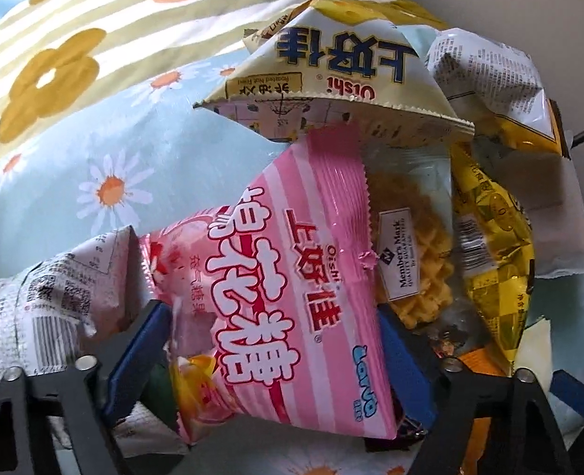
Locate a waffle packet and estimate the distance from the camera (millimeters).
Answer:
(410,260), 131 millimeters

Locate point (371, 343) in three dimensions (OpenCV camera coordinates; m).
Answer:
(0.027, 0.036, 0.091)

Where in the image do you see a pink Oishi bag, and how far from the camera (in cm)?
[299,233], 9.7 cm

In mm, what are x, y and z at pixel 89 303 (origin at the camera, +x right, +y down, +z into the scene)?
(-88, 30, 102)

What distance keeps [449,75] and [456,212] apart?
88 millimetres

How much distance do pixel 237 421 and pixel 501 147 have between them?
0.846ft

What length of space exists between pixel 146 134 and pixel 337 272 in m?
0.15

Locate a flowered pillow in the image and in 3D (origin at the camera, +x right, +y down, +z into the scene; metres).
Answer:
[82,35], at (-0.439, -0.432, 0.374)

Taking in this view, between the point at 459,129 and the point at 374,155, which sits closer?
the point at 459,129

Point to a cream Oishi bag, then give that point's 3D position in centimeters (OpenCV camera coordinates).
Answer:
(340, 69), at (2.1, -6.9, 10.4)

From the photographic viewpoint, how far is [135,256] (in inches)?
5.51

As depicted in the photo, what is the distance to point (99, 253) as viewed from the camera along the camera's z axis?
0.12m

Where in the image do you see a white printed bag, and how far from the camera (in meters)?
[50, 298], 0.084 meters

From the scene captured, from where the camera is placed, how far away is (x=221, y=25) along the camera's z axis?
41.9cm

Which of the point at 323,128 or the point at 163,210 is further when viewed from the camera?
the point at 163,210

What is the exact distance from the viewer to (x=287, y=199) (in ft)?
0.33

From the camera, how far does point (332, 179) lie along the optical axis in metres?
0.11

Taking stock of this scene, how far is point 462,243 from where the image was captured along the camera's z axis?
13.6 cm

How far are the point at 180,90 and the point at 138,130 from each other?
0.04m

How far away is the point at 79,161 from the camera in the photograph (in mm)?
148

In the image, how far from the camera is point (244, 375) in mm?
86

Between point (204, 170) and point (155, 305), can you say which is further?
point (204, 170)
